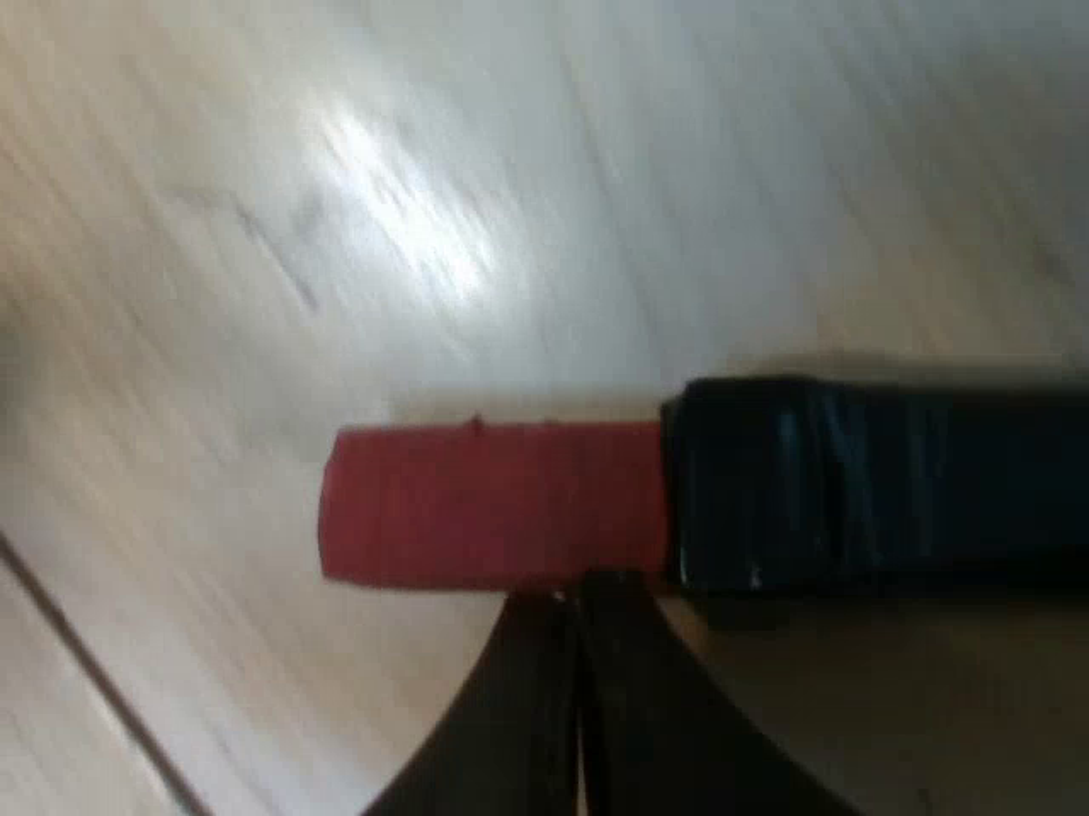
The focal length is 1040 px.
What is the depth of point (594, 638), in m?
0.10
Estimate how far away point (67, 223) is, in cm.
16.5
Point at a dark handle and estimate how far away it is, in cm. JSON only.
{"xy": [814, 485], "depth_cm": 10.7}
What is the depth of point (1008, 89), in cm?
12.2
